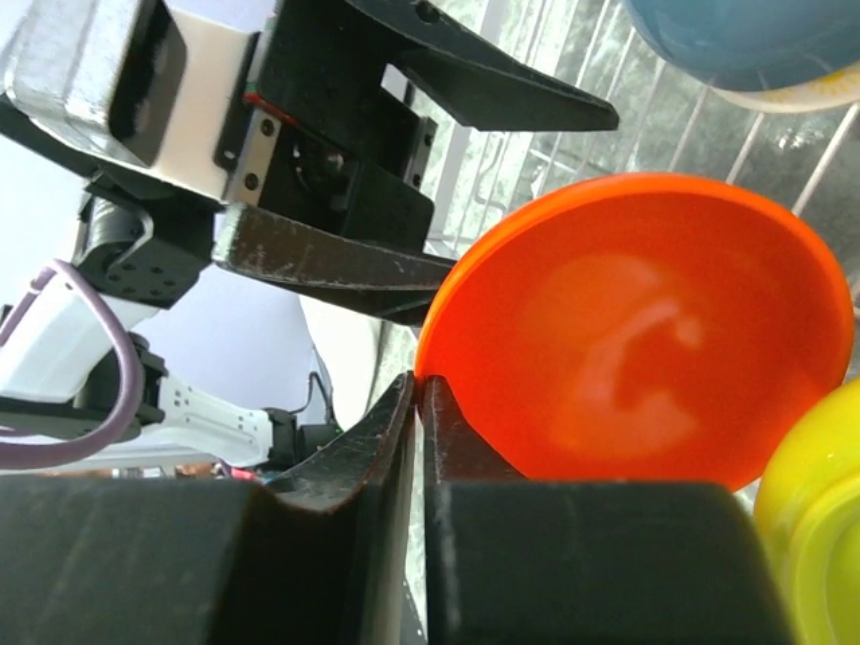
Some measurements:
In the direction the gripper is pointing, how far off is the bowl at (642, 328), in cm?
Approx. 1.7cm.

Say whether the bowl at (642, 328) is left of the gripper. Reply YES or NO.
NO

